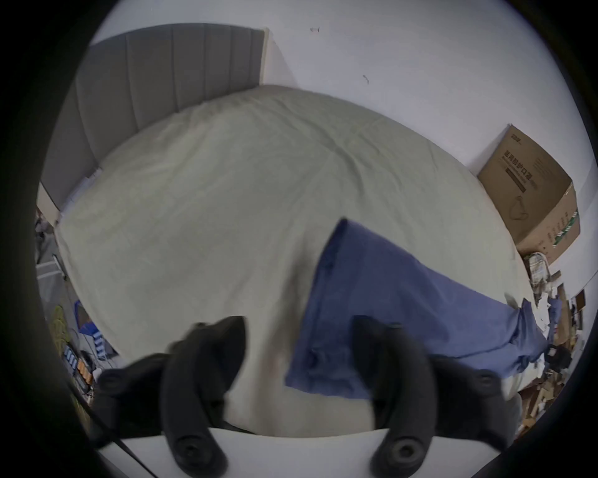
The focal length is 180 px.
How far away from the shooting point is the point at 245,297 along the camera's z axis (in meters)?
0.151

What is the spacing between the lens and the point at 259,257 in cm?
17.5

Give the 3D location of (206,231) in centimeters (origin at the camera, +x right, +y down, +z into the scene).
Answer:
(-10.5, -0.9, 18.0)

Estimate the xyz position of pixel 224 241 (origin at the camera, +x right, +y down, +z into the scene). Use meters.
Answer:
(-0.080, 0.002, 0.177)

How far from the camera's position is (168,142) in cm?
27.8

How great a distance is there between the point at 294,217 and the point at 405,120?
40.13 inches

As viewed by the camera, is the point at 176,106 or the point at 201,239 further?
the point at 176,106

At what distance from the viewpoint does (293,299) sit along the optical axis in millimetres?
157

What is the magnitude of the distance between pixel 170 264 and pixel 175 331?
0.069m

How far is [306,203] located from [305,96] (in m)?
0.724

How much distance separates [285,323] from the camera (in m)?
0.144

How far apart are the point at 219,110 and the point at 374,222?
537 mm

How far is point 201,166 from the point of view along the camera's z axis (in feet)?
0.788

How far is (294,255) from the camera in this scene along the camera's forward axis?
18.4 centimetres

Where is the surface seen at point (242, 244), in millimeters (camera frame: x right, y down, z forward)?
(-60, 5, 180)

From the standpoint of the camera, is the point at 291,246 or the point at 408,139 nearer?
the point at 291,246

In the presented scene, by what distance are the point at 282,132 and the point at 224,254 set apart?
30.6cm

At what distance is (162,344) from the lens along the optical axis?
4.27 inches

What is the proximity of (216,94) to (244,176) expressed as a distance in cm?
64.6

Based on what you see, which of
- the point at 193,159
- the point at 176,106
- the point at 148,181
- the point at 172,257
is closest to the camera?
the point at 172,257

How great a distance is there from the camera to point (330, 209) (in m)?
0.230

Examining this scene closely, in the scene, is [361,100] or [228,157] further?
[361,100]

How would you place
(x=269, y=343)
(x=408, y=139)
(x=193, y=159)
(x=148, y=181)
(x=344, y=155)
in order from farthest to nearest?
(x=408, y=139) > (x=344, y=155) > (x=193, y=159) > (x=148, y=181) > (x=269, y=343)
